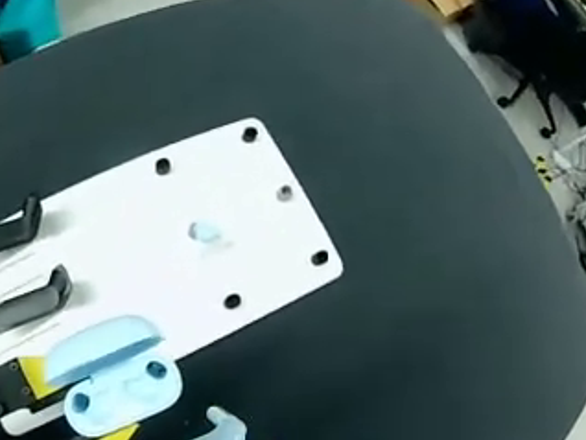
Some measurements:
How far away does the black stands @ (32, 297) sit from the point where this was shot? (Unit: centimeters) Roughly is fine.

21 centimeters

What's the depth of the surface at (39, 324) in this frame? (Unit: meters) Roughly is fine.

0.23 meters

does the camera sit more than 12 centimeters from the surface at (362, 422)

Yes

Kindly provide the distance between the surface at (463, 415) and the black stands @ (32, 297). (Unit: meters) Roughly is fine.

0.40 meters

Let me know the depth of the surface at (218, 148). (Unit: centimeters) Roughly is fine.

32 centimeters

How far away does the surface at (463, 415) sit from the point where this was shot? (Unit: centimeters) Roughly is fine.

33 centimeters

